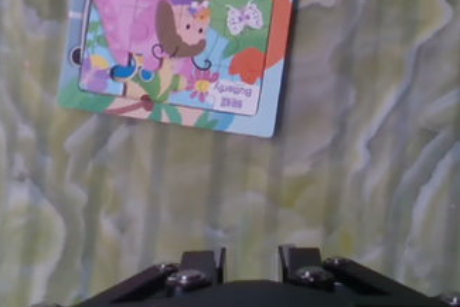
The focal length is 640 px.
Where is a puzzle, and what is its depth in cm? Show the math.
Position in the image: (180, 12)
Edges: (73, 0), (287, 29)
Apparent span = √((287 - 73)² + (29 - 0)²) = 216 px
Actual span ≈ 14.7 cm
Distance = focal length · actual span / apparent span = 640 · 14.7 / 216 = 43.6 cm
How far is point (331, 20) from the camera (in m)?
0.433
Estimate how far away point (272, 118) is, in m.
0.428
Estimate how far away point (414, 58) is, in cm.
43.1
